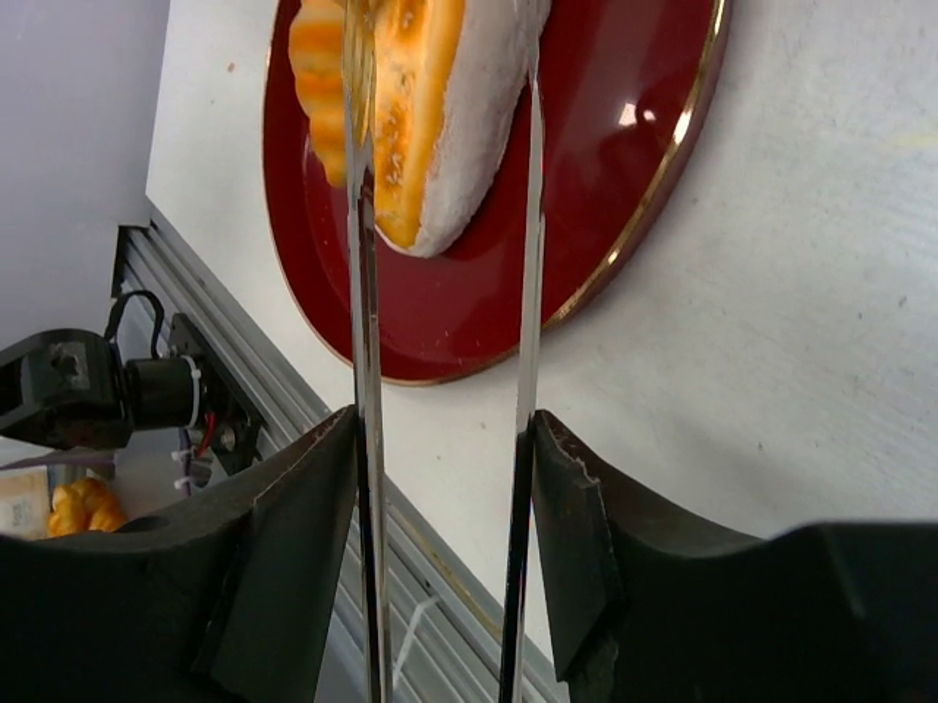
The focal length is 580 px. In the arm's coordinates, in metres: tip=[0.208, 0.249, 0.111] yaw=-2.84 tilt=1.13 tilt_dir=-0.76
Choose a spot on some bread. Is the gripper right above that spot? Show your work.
Bread: at (450, 57)
Where the gripper would land: (639, 409)
Gap right in the image ≈ -0.052 m
Gap up in the image ≈ 0.137 m
Image right, in the arm's axes = (cos(yaw), sin(yaw)) = (cos(-2.84), sin(-2.84)) = (-0.955, -0.297)
Image up, in the arm's axes = (-sin(yaw), cos(yaw)) = (0.297, -0.955)
Move = gap right * image right + gap up * image up = -0.052 * (-0.955, -0.297) + 0.137 * (0.297, -0.955) = (0.090, -0.115) m
Target = tip + move = (0.208, 0.249) + (0.090, -0.115) = (0.298, 0.134) m
Distance to move = sqrt(0.090^2 + (-0.115)^2) = 0.146 m
Lined up (within 0.02 m)? 0.146 >= 0.02, so no
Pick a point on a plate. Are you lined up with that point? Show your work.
Plate: at (630, 66)
Where the gripper would land: (639, 409)
Gap right in the image ≈ 0.004 m
Gap up in the image ≈ 0.127 m
Image right, in the arm's axes = (cos(yaw), sin(yaw)) = (cos(-2.84), sin(-2.84)) = (-0.955, -0.297)
Image up, in the arm's axes = (-sin(yaw), cos(yaw)) = (0.297, -0.955)
Move = gap right * image right + gap up * image up = 0.004 * (-0.955, -0.297) + 0.127 * (0.297, -0.955) = (0.034, -0.122) m
Target = tip + move = (0.208, 0.249) + (0.034, -0.122) = (0.242, 0.127) m
Distance to move = sqrt(0.034^2 + (-0.122)^2) = 0.127 m
Lined up (within 0.02 m)? 0.127 >= 0.02, so no
